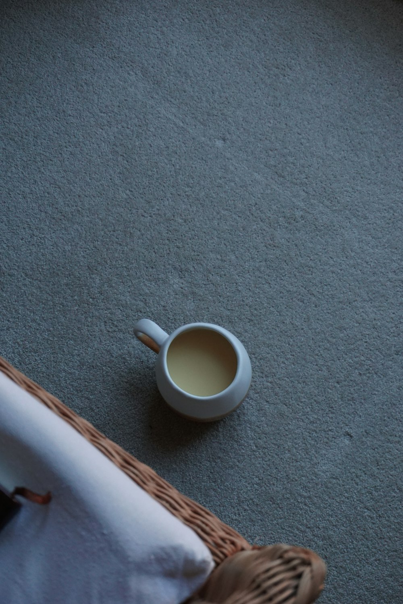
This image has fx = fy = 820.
The mug rim seen at (192, 328) to the white ceramic mug seen at (198, 368), how far? [millimeters]
Answer: 42mm
Pixel (63, 227) to the brown leather strap seen at (32, 495), how far? [millimeters]
Answer: 401mm
Pixel (398, 292) to pixel (266, 67), how far? [millimeters]
Answer: 349mm
quick check: the brown leather strap or the mug rim closer to cam?
Answer: the brown leather strap
Quick one: depth of the white ceramic mug? [millimeters]
Answer: 845mm
the depth at pixel (398, 292)? [millimeters]
Answer: 945mm
Let me know whether pixel (63, 227) is farther from the camera than 2000mm.
Answer: no
